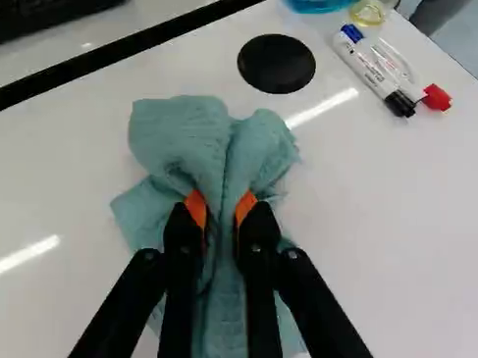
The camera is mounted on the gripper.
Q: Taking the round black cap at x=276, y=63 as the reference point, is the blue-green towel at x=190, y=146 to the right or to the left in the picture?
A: Left
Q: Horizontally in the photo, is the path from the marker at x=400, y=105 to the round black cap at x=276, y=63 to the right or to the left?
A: Left
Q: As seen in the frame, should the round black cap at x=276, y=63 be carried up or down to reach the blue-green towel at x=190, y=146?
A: Down
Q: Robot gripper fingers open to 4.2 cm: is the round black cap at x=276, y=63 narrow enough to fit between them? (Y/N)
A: N
